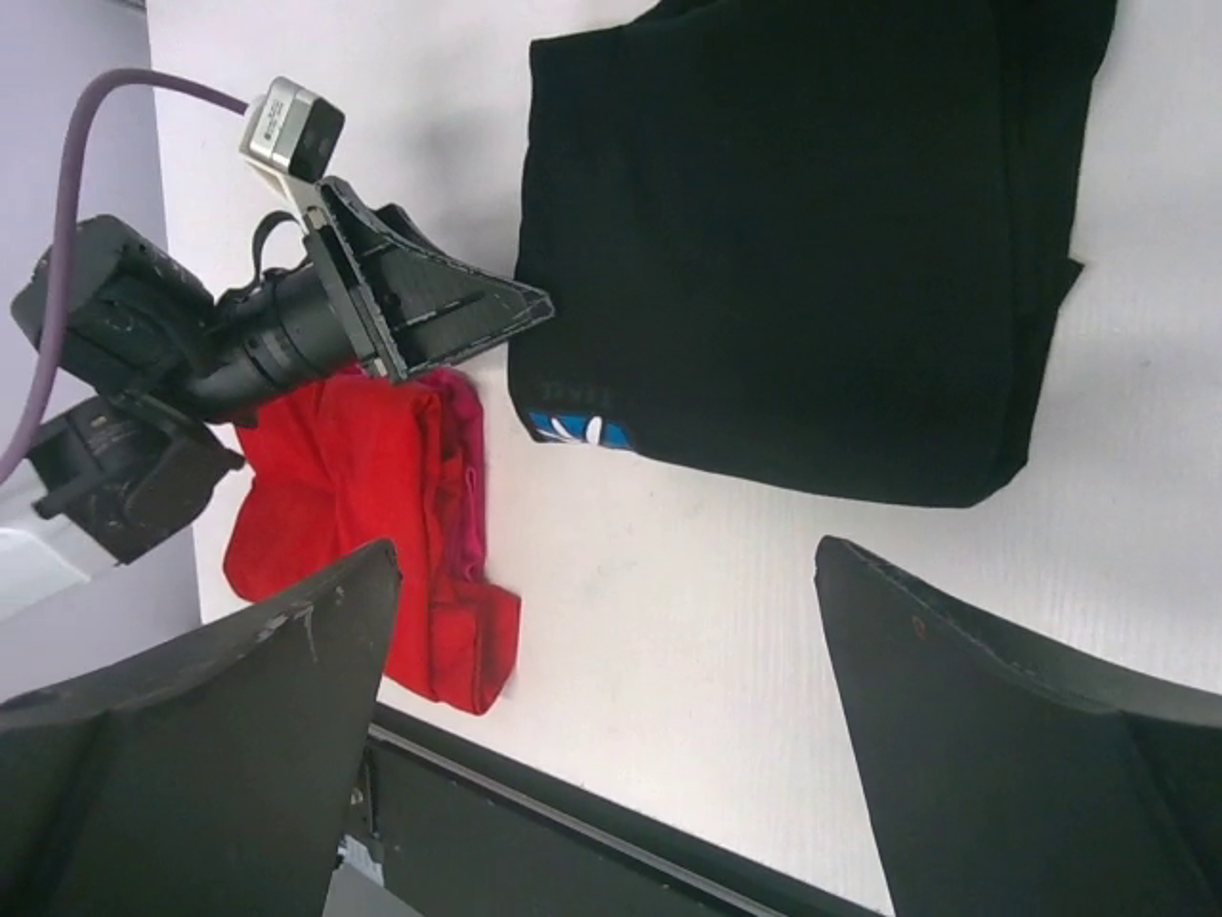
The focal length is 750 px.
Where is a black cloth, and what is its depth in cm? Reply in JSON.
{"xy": [799, 205], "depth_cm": 30.0}
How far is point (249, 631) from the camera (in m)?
0.10
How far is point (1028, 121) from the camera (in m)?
0.26
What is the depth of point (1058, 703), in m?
0.07
